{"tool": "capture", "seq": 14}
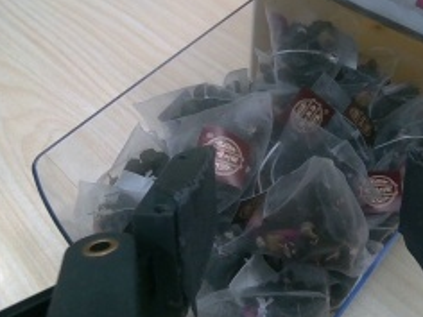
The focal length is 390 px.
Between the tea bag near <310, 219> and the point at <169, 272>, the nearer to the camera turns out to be the point at <169, 272>.
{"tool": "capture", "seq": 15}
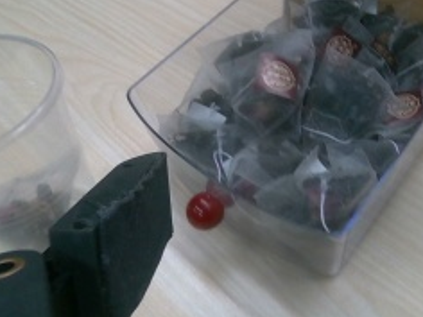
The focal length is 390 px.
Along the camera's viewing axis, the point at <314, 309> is 17.8 centimeters out.
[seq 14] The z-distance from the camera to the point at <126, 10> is 33.4 centimeters.
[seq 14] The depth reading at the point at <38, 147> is 24.4 centimeters.
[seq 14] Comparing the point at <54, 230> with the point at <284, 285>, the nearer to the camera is the point at <284, 285>.
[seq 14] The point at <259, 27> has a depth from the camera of 19.8 centimeters.
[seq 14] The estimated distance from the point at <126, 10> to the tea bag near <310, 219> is 27.0 centimeters.
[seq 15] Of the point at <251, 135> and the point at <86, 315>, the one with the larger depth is the point at <251, 135>.
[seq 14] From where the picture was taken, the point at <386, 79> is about 17.8 centimeters away.
